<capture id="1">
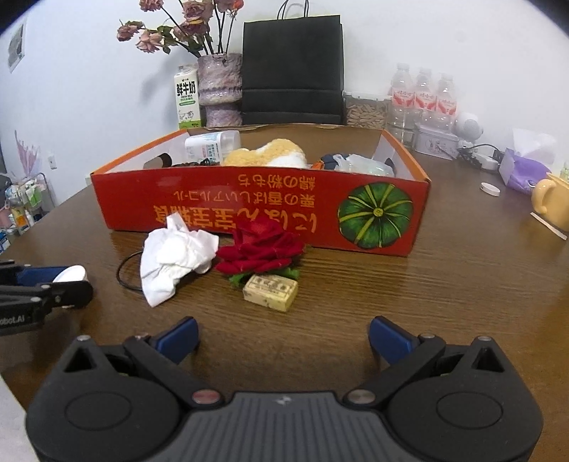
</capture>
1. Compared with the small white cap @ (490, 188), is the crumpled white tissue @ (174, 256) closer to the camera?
Yep
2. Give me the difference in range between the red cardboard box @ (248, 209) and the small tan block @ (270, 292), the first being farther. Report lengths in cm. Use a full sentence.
Relative to the small tan block @ (270, 292), the red cardboard box @ (248, 209) is further back by 4.3 cm.
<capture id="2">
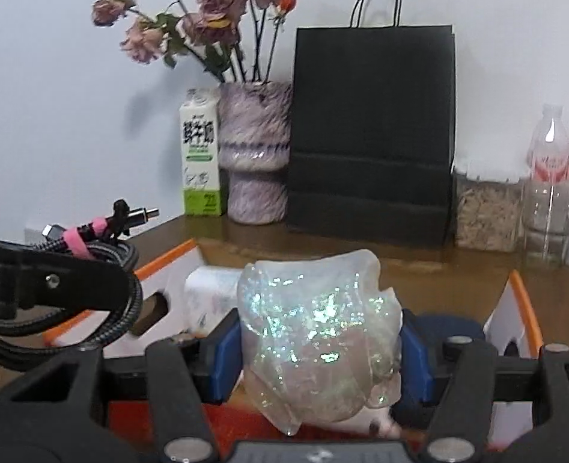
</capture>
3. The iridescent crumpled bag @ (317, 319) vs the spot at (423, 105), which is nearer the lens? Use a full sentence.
Between the iridescent crumpled bag @ (317, 319) and the spot at (423, 105), the lens is nearest to the iridescent crumpled bag @ (317, 319).
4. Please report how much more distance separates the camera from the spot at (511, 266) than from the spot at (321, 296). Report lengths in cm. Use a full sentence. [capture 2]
The depth gap between the spot at (321, 296) and the farther spot at (511, 266) is 43.5 cm.
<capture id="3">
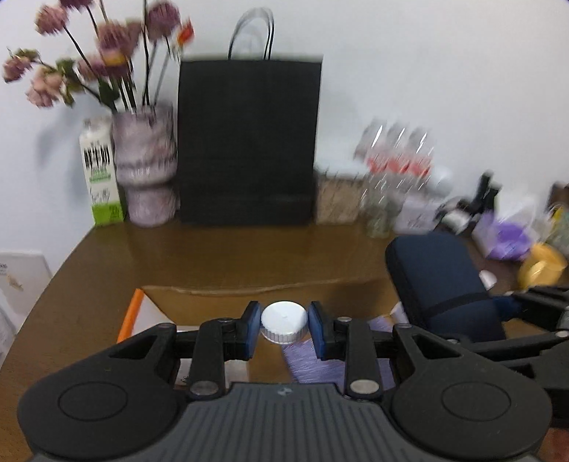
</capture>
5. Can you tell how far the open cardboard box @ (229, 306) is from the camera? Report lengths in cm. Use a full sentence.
The distance from the camera to the open cardboard box @ (229, 306) is 29.2 cm.
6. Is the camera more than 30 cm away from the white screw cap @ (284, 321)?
Nope
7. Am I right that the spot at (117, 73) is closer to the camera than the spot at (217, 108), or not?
Yep
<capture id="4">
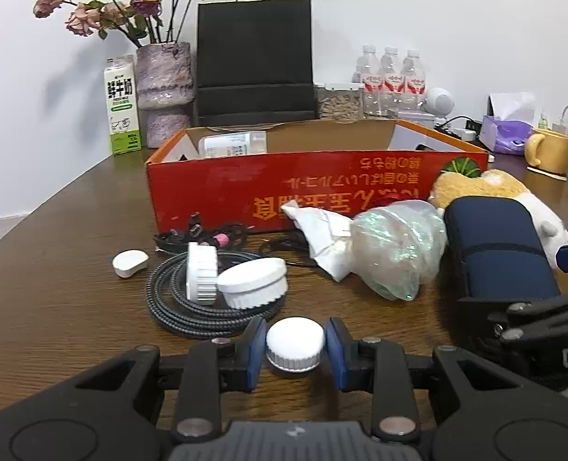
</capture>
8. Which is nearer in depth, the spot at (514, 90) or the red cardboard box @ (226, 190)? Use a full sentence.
Of the spot at (514, 90) and the red cardboard box @ (226, 190), the camera is closer to the red cardboard box @ (226, 190).
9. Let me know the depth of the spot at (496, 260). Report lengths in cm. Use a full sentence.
The depth of the spot at (496, 260) is 17.9 cm.
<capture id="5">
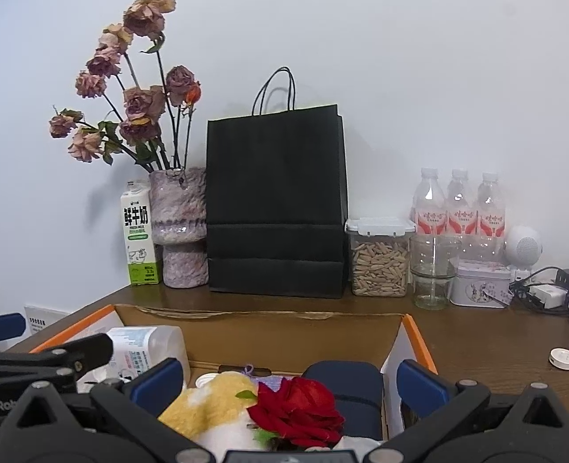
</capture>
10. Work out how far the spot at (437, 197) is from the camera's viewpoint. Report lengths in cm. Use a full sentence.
The estimated depth of the spot at (437, 197) from the camera is 56.7 cm.
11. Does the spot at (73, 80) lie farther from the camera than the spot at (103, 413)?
Yep
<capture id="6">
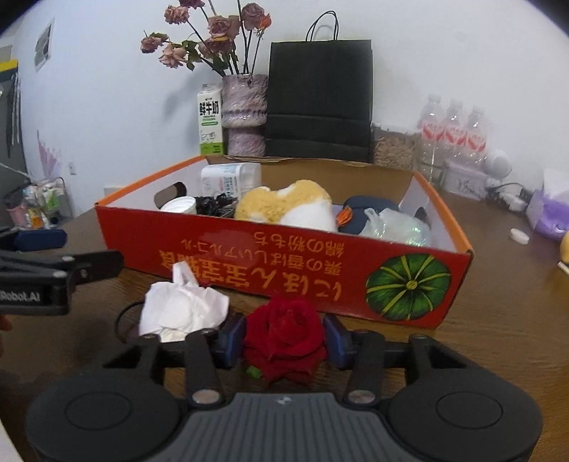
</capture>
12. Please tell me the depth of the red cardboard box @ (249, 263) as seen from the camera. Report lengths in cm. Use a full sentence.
The distance between the lens and the red cardboard box @ (249, 263) is 19.0 cm.
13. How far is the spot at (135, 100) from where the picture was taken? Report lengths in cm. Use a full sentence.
In this image, the depth of the spot at (135, 100) is roughly 81.8 cm.
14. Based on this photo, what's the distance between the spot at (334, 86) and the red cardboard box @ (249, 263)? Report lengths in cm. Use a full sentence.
The direct distance between the spot at (334, 86) and the red cardboard box @ (249, 263) works out to 52.4 cm.
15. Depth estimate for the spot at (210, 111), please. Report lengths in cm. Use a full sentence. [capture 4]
From the lens, the spot at (210, 111) is about 72.4 cm away.
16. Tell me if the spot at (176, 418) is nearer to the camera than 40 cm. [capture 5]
Yep
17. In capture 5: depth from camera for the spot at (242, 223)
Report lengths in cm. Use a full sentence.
In camera coordinates, the spot at (242, 223) has a depth of 59.6 cm.
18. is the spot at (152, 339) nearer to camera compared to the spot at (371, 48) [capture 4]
Yep
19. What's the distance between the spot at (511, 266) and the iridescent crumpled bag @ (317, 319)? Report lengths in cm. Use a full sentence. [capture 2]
As the crow flies, the spot at (511, 266) to the iridescent crumpled bag @ (317, 319) is 53.6 cm.
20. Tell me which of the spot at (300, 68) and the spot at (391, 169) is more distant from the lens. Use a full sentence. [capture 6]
Given the spot at (300, 68) and the spot at (391, 169), the farther one from the lens is the spot at (300, 68).
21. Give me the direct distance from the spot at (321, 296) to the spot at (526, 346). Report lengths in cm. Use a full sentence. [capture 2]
Taking depth into account, the spot at (321, 296) and the spot at (526, 346) are 22.2 cm apart.
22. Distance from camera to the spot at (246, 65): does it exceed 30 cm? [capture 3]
Yep
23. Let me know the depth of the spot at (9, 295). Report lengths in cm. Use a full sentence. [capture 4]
Along the camera's viewing axis, the spot at (9, 295) is 22.8 cm out.
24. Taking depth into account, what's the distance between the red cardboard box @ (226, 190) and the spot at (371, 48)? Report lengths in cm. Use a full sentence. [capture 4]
The spot at (371, 48) lies at a distance from the red cardboard box @ (226, 190) of about 68.9 cm.
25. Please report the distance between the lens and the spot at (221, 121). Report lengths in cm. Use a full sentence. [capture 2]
The spot at (221, 121) has a depth from the camera of 74.8 cm.
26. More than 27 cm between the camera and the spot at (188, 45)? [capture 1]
Yep
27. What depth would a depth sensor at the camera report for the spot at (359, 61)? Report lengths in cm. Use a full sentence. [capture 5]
Measured from the camera, the spot at (359, 61) is 60.0 cm away.
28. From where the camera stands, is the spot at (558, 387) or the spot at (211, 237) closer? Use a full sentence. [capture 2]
Depth-wise, of the spot at (558, 387) and the spot at (211, 237), the nearer is the spot at (558, 387).
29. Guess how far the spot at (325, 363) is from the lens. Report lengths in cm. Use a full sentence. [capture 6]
The distance from the camera to the spot at (325, 363) is 16.1 cm.
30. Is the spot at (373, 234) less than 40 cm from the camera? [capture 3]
Nope
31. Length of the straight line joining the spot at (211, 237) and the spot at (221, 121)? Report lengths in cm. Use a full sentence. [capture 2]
From the spot at (211, 237) to the spot at (221, 121) it is 19.9 cm.
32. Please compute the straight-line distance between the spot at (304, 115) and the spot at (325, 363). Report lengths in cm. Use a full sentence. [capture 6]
The direct distance between the spot at (304, 115) and the spot at (325, 363) works out to 57.8 cm.
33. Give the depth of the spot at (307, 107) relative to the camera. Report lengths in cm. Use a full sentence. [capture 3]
Seen from the camera, the spot at (307, 107) lies at a depth of 44.6 cm.
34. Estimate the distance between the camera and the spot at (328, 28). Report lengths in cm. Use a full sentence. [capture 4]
The estimated depth of the spot at (328, 28) from the camera is 76.2 cm.
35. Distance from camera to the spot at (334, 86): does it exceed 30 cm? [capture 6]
Yep
